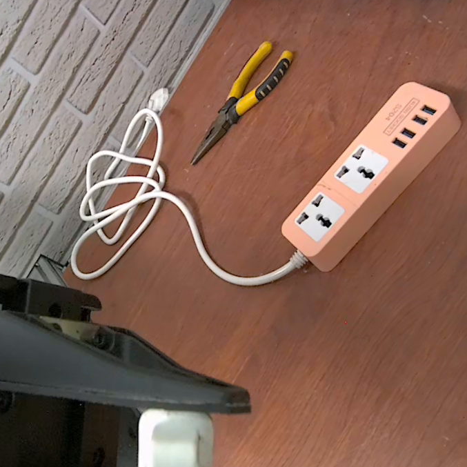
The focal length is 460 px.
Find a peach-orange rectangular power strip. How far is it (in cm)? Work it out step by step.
Position in the image: (407, 134)
Endpoints: (346, 150), (397, 195)
Size in the image = √((397 − 346)² + (195 − 150)²) = 68 px
Real size ≈ 5.5 cm
Depth = focal length × real size / size in the image = 460 × 5.5 / 68 = 37.2 cm
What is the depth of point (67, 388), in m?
0.138
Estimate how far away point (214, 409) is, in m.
0.120
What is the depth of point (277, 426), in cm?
38.9
